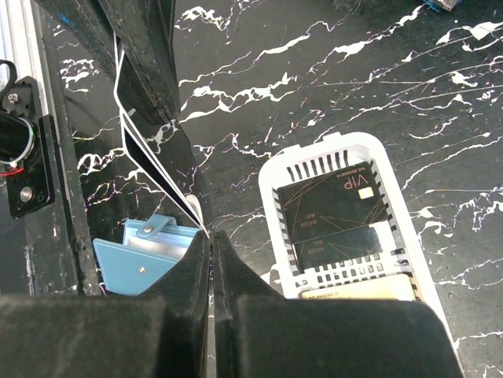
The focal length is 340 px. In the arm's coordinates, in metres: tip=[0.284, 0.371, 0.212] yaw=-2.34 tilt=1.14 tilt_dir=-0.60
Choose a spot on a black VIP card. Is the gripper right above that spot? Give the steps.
Black VIP card: pixel (332, 204)
Spot straight below the gripper: (272, 253)
Error right in the picture ≈ 0.052 m
Error up in the picture ≈ 0.044 m
Picture right, in the arm's axes = (cos(yaw), sin(yaw)) = (cos(-2.34), sin(-2.34)) = (-0.696, -0.718)
Picture up, in the arm's axes = (-sin(yaw), cos(yaw)) = (0.718, -0.696)
Move = error right × picture right + error up × picture up = 0.052 × (-0.696, -0.718) + 0.044 × (0.718, -0.696) = (-0.005, -0.068) m
New position = tip + move = (0.284, 0.371) + (-0.005, -0.068) = (0.279, 0.303) m
Distance to move = √((-0.005)² + (-0.068)²) = 0.068 m
Lined up (within 0.02 m)? 0.068 ≥ 0.02, so no
